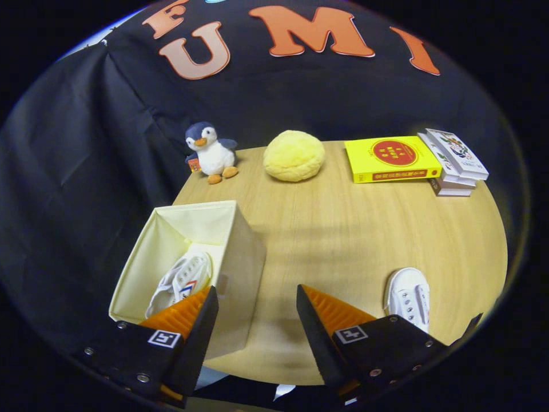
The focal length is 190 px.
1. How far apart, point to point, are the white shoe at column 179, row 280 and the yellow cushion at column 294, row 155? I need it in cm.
40.5 cm.
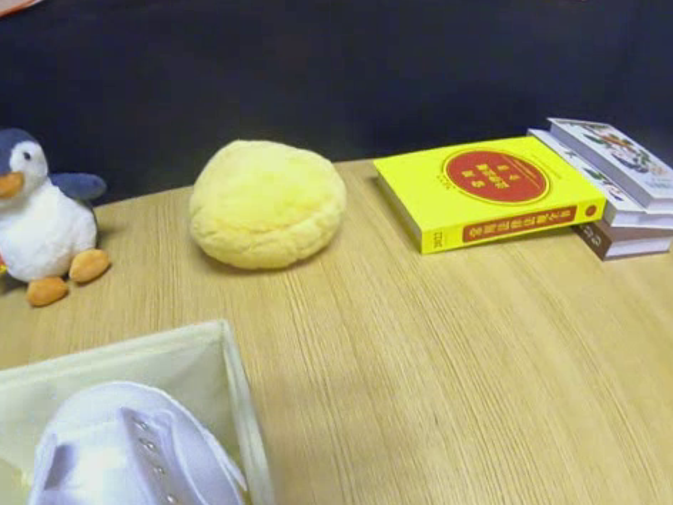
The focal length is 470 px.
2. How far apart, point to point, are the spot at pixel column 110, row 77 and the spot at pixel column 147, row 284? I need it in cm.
36.7 cm.
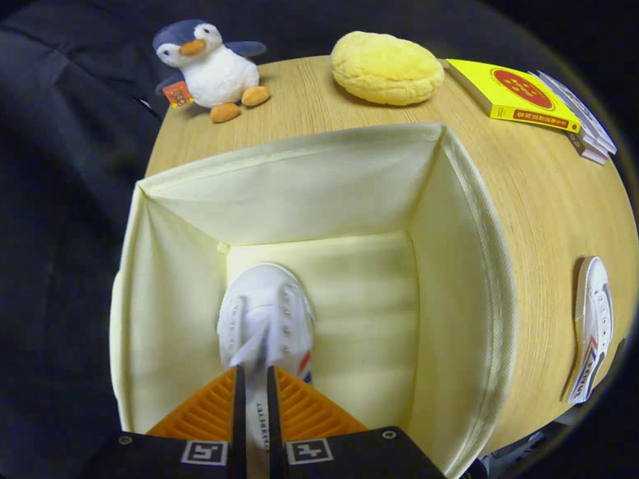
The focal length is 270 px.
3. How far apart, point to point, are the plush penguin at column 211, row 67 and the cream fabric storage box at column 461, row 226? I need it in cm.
39.2 cm.
